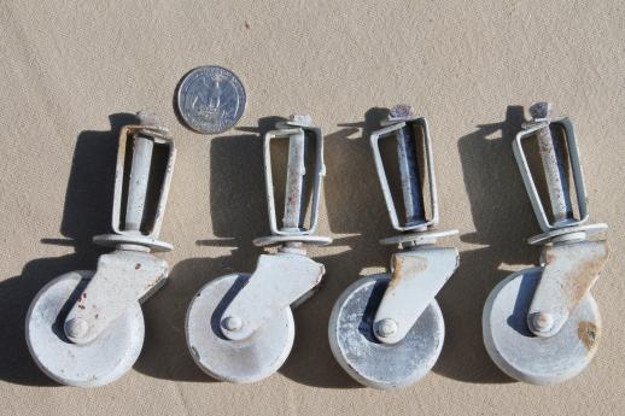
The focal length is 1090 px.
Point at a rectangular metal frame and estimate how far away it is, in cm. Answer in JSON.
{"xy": [315, 180], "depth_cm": 38.4}
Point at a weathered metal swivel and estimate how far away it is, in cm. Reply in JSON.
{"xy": [419, 271], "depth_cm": 37.4}
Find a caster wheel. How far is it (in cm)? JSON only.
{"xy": [74, 355], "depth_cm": 37.6}
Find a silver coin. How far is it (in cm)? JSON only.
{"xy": [211, 99], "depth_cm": 40.2}
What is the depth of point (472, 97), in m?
0.401
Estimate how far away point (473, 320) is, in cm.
39.0
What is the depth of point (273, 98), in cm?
40.4
